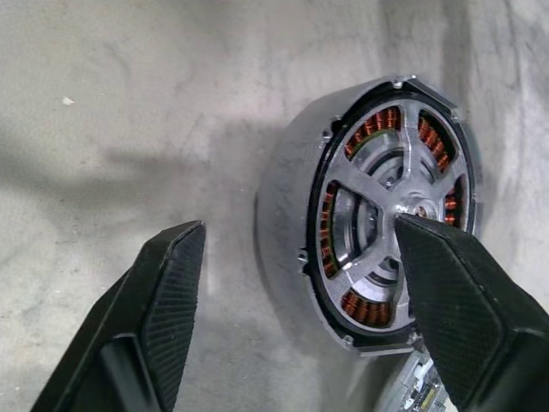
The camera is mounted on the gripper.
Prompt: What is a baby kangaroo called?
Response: A joey

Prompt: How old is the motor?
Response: Can't tell from the photo

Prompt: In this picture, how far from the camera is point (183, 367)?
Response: 8.0 cm

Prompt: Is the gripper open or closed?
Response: Open

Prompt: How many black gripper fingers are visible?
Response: Two

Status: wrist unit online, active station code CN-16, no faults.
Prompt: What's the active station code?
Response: CN-16

